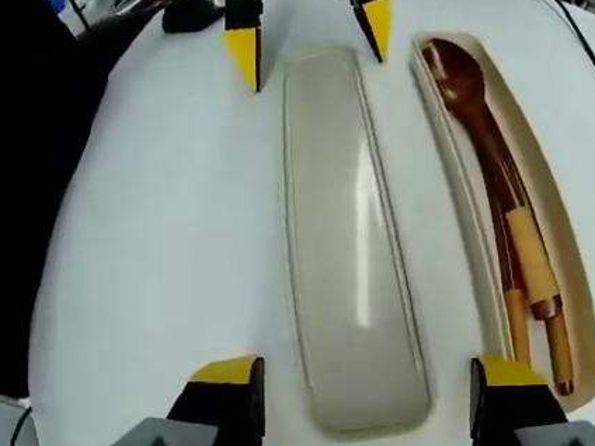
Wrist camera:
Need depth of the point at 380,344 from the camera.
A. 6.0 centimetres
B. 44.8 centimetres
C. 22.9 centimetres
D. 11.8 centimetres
D
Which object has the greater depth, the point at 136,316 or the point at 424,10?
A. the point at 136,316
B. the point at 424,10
B
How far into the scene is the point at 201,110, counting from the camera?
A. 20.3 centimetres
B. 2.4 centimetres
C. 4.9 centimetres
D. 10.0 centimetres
A
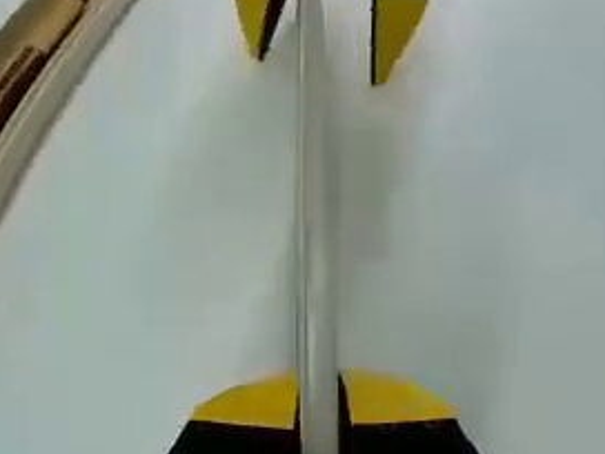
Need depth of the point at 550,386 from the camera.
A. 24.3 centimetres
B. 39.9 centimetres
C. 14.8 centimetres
C
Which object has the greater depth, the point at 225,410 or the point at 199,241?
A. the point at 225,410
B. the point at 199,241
B
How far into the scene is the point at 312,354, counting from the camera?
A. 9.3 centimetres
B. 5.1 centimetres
A
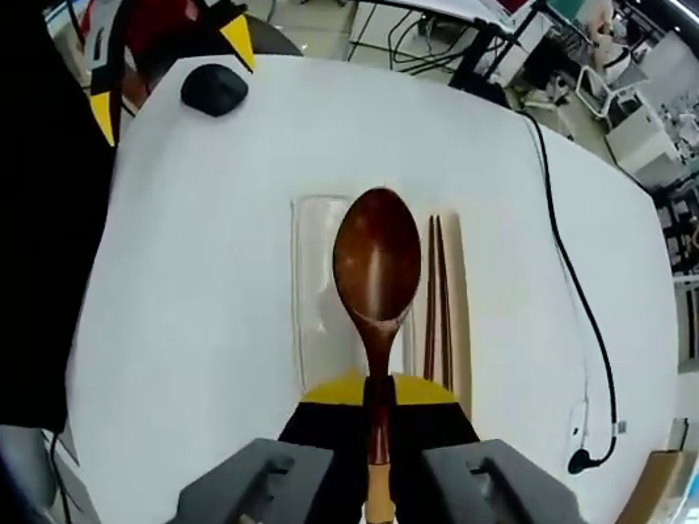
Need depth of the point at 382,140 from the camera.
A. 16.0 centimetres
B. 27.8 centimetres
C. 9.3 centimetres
B
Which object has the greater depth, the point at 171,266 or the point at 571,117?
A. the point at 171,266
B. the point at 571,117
B
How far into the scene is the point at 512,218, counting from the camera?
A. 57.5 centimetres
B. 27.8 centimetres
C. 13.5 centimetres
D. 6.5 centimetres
B
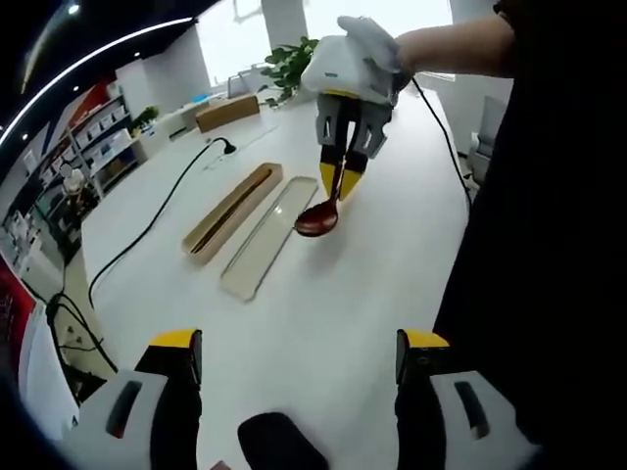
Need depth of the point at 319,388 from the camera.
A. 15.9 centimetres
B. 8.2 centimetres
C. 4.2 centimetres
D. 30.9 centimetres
A
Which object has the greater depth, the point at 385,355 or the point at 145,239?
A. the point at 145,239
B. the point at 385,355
A
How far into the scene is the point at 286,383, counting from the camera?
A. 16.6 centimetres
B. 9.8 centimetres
A
